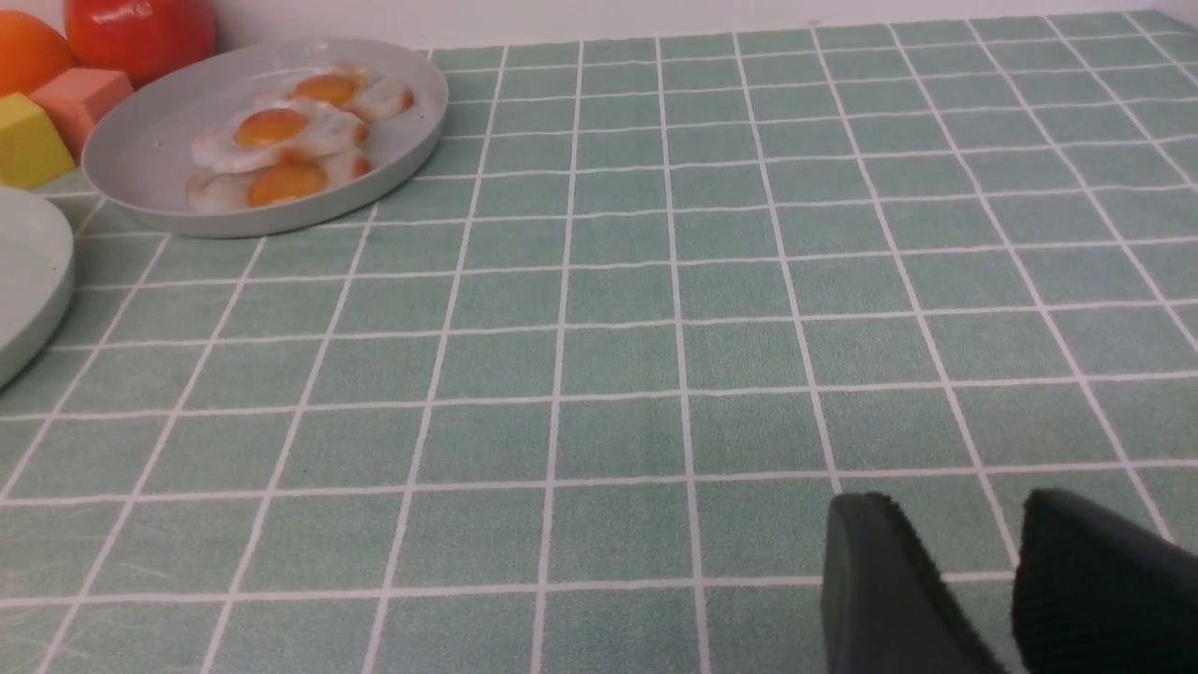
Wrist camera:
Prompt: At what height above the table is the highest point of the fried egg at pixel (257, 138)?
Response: 2.2 cm

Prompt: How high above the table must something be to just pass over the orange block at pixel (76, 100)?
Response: 3.8 cm

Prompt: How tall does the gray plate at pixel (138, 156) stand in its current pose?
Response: 1.9 cm

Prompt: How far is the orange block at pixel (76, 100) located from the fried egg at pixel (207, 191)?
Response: 9.7 cm

